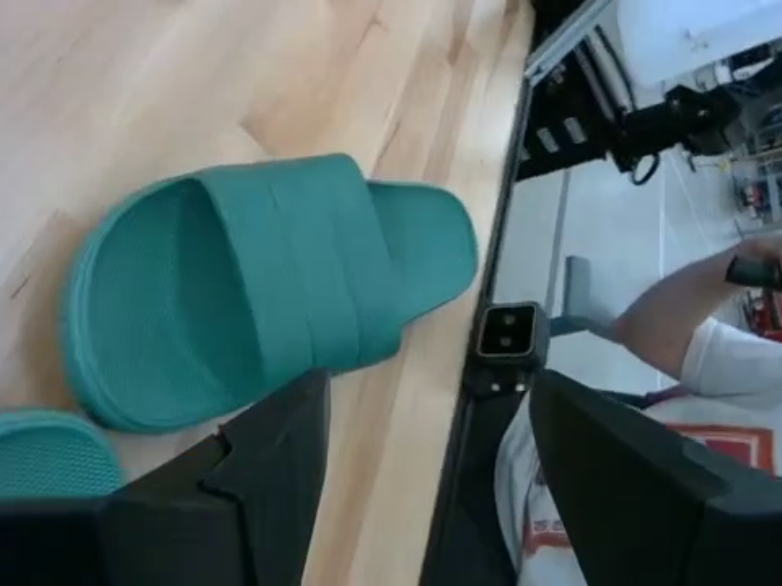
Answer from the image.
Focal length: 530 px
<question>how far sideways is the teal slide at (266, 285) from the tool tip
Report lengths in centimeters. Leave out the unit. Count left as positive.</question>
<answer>5.7</answer>
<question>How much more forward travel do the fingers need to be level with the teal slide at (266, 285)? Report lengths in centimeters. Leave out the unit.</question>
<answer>9.9</answer>
